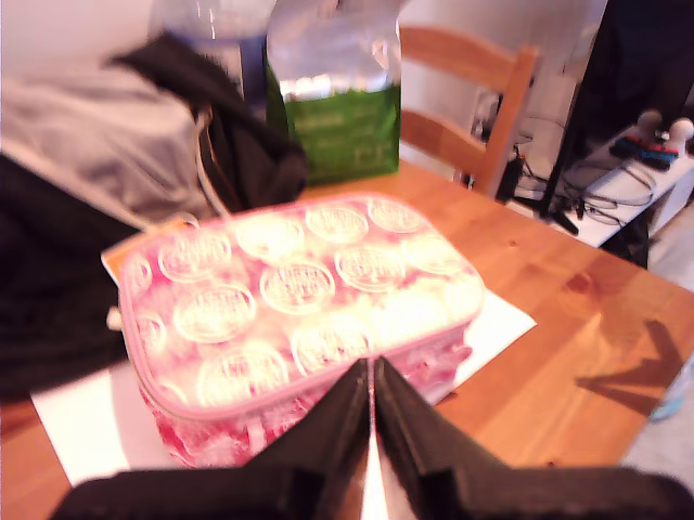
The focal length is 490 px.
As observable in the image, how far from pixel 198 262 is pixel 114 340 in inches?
5.02

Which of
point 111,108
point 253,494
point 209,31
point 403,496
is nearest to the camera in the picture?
point 253,494

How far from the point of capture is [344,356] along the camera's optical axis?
0.949 ft

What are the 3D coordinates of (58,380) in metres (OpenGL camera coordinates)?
(-0.222, -0.086, -0.369)

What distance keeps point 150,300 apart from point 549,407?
296 millimetres

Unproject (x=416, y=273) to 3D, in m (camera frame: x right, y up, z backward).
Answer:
(0.045, -0.005, -0.350)

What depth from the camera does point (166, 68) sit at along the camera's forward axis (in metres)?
0.521

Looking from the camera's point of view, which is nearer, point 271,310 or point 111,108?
point 271,310

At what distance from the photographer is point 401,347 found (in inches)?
11.82

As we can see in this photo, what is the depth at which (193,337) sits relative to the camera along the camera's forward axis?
0.931ft

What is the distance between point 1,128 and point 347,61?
380 mm

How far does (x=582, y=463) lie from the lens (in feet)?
1.123

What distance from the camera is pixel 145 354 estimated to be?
0.272m

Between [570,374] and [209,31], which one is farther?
[209,31]

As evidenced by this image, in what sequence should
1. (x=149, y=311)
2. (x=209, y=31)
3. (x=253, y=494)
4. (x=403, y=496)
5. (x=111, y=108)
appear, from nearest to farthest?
(x=253, y=494) → (x=403, y=496) → (x=149, y=311) → (x=111, y=108) → (x=209, y=31)

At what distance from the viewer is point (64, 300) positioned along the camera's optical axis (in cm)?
41.3

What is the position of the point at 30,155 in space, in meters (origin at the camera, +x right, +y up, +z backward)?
(-0.276, 0.094, -0.420)

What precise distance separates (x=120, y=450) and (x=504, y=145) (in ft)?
2.004

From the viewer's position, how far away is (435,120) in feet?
2.571

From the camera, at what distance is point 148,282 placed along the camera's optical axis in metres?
0.315

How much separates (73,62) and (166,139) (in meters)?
0.130

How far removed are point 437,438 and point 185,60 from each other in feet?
1.793

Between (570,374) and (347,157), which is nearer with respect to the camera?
(570,374)
